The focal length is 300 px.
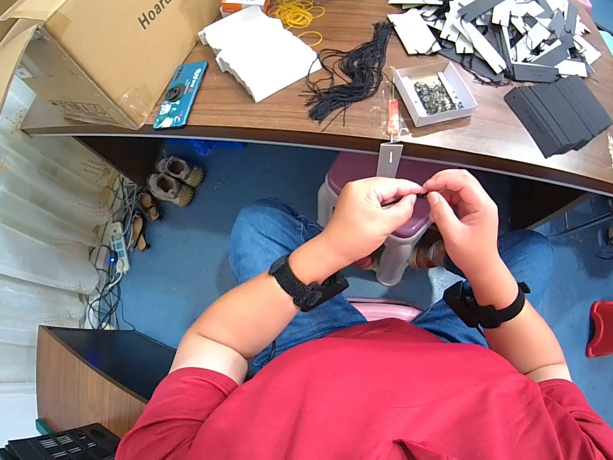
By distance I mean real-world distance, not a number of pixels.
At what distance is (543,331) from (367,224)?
274 millimetres

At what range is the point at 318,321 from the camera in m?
0.514

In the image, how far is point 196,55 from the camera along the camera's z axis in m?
0.518

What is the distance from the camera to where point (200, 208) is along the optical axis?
1.261m

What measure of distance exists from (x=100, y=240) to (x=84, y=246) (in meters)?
0.103

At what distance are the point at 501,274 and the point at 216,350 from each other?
0.326 metres

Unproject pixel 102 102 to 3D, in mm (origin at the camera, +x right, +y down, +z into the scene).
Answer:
(-360, -209, 402)

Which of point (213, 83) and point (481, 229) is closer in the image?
point (481, 229)

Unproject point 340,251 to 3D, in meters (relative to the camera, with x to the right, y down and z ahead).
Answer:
(0.034, 0.022, 0.303)

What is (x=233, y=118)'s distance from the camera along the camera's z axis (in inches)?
17.96

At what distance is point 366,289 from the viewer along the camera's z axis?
1.084 meters

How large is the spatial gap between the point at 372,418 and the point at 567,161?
0.491 m

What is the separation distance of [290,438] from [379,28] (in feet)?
2.023

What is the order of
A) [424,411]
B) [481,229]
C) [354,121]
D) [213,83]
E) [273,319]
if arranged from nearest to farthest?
[424,411] → [481,229] → [273,319] → [354,121] → [213,83]

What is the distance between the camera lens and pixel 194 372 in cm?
25.0

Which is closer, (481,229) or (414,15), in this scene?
(481,229)

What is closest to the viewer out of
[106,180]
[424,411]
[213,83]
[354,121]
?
[424,411]

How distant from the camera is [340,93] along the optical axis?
433 millimetres

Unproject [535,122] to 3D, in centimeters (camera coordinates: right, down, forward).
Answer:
(37.9, -16.5, 36.6)

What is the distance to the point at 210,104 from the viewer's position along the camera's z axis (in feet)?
1.560

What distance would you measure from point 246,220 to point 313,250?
0.282 meters

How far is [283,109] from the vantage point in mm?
446
